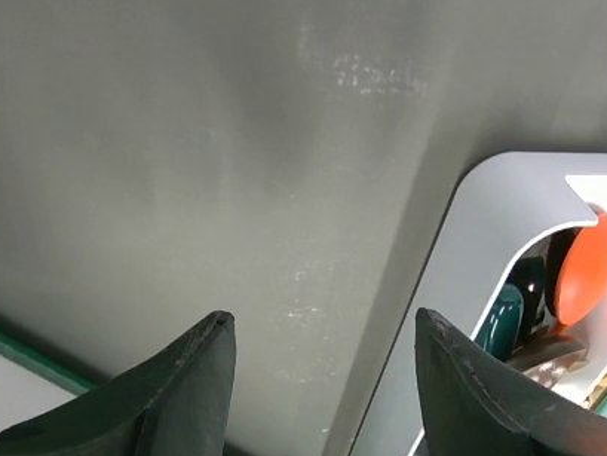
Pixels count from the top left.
If I'm looking through this camera, how far away is the spot at (189, 274)? Tell me briefly. The depth is 190 millimetres.
am i right that the spot at (128, 450) is further from camera than the spot at (244, 254) No
Where along the depth axis is the spot at (45, 266), counting from the camera? Tell me briefly. That's 175 millimetres.
